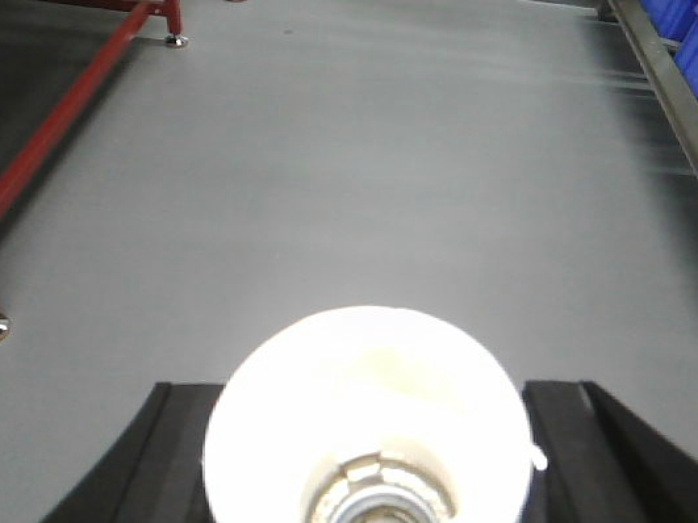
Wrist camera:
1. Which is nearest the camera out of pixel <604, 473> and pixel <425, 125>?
pixel <604, 473>
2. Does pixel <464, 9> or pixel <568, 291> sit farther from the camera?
pixel <464, 9>
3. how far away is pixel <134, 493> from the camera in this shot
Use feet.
0.3 feet
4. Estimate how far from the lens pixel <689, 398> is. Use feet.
4.8 feet
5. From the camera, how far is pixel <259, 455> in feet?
0.3 feet
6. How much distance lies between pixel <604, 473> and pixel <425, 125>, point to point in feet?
6.8 feet
